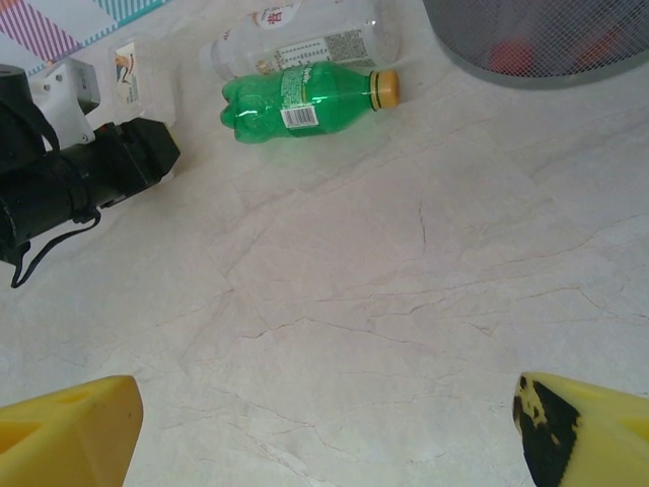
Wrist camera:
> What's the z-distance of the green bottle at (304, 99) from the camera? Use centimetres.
about 33.0 centimetres
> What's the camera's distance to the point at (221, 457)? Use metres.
about 0.339 metres
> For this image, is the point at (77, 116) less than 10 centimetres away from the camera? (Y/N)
N
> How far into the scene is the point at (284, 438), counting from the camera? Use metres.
about 0.320 metres
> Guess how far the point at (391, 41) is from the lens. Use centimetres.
about 35.0 centimetres
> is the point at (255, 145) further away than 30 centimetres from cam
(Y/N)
Y
